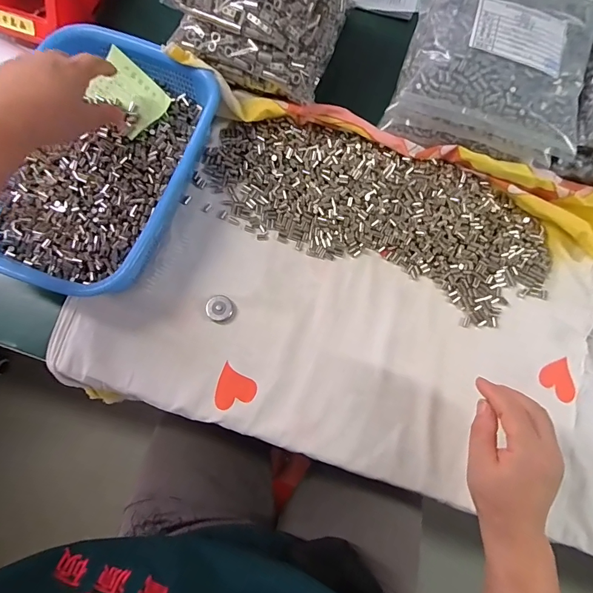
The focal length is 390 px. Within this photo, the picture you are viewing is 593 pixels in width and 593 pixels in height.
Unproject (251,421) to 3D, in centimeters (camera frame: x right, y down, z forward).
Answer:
(-4.7, 12.9, 40.1)

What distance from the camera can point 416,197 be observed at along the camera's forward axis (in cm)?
45.2

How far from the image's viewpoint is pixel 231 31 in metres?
0.396

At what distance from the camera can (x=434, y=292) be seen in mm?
447

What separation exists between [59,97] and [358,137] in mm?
315

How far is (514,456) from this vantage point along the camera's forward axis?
1.010ft

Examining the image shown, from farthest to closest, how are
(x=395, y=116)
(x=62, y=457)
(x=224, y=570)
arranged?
(x=62, y=457), (x=395, y=116), (x=224, y=570)

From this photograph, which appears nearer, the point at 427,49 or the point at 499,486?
the point at 499,486

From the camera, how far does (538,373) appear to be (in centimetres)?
42.8

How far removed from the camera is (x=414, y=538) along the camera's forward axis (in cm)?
55.2

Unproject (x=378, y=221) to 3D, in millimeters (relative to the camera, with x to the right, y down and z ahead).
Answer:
(95, -87, 449)

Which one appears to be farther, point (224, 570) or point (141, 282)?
point (141, 282)

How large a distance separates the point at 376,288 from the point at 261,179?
0.190 meters

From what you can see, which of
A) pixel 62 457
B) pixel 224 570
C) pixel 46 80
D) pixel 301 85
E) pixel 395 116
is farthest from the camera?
pixel 62 457

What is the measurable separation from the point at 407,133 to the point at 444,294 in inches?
7.85

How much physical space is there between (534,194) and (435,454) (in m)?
0.323

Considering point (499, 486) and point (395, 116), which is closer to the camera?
point (499, 486)

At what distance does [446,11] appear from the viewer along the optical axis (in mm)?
422

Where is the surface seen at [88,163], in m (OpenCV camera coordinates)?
(-0.234, -0.150, 0.435)

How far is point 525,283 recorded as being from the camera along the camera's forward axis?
45.2 centimetres

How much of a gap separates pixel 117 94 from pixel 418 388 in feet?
1.568

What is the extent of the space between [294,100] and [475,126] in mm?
204

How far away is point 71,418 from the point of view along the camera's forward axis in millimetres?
1172
